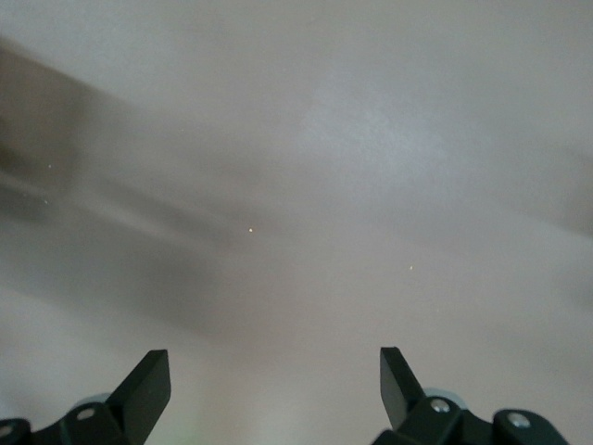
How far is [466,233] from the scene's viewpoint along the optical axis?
52.0 centimetres

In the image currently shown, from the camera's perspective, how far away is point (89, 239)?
54.5cm

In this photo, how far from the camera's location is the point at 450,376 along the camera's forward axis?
57.3cm

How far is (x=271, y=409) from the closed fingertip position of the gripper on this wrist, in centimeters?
50.5

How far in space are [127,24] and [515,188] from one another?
0.58 m

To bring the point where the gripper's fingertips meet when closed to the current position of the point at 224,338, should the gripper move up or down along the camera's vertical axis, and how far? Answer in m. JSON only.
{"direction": "down", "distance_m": 0.124}

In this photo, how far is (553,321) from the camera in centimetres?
54.4

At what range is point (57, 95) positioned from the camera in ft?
1.63

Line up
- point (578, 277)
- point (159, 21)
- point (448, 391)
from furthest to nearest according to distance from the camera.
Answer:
point (448, 391), point (578, 277), point (159, 21)

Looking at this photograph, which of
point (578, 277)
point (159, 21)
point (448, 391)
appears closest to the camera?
point (159, 21)

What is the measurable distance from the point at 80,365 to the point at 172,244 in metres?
0.28

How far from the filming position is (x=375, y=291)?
1.789 feet

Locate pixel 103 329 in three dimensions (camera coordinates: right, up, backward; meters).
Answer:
(-0.317, -0.171, -0.577)

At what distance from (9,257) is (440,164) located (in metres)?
0.67

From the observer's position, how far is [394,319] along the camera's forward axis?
0.55 meters

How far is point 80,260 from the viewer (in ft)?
1.81

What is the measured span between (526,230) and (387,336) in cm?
25.7

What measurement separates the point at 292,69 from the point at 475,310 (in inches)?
17.48

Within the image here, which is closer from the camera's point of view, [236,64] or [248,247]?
[236,64]

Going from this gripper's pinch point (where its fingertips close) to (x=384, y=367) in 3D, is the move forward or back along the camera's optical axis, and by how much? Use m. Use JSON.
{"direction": "back", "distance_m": 0.024}

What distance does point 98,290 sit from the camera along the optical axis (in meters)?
0.56

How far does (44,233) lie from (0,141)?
0.14 m

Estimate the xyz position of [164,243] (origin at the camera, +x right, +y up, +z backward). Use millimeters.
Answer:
(-203, -29, -541)

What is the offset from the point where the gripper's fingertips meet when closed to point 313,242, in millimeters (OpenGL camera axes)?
(33, 32, -368)

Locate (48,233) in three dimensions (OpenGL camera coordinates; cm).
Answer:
(-38.4, -1.4, -54.5)

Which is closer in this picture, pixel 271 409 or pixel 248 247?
pixel 248 247

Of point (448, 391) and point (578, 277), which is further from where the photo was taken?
point (448, 391)
